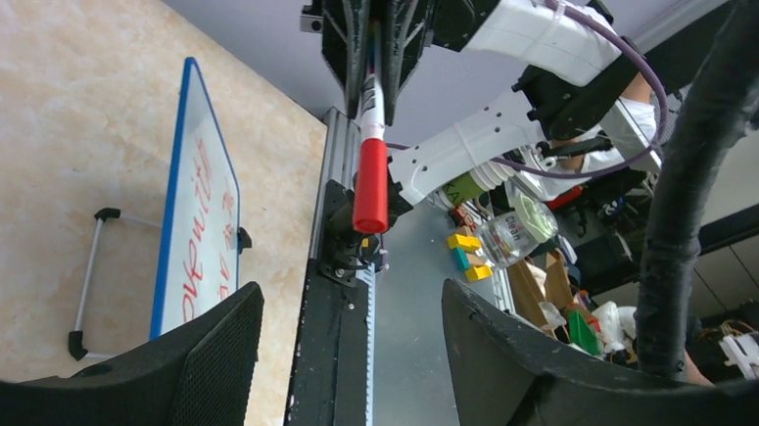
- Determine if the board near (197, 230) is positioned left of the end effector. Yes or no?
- yes
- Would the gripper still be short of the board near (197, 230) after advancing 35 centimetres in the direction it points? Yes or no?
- no
